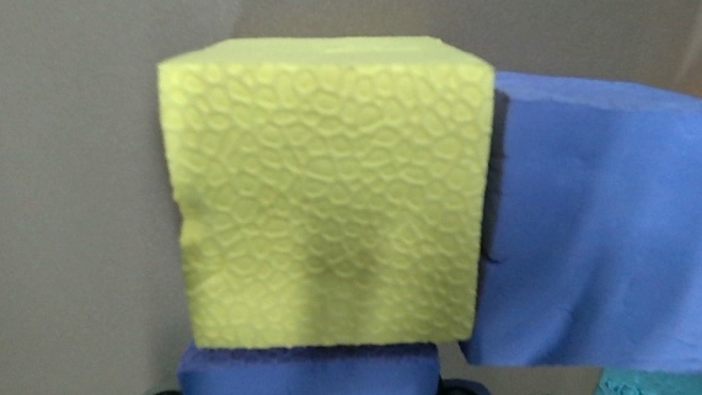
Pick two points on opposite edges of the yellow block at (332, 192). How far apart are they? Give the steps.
Physical size: about 5.7 cm
Endpoints: (172, 194), (485, 191)
Apparent size = sqrt((485 - 172)^2 + (194 - 191)^2) = 313 px
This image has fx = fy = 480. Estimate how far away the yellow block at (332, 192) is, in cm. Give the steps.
Depth = focal length * physical size / apparent size = 480 * 5.7 / 313 = 8.7 cm
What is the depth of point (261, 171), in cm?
8.5
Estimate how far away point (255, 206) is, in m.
0.09
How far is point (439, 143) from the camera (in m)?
0.08
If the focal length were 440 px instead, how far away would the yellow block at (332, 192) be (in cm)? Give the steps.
Depth = focal length * physical size / apparent size = 440 * 5.7 / 313 = 8.0 cm
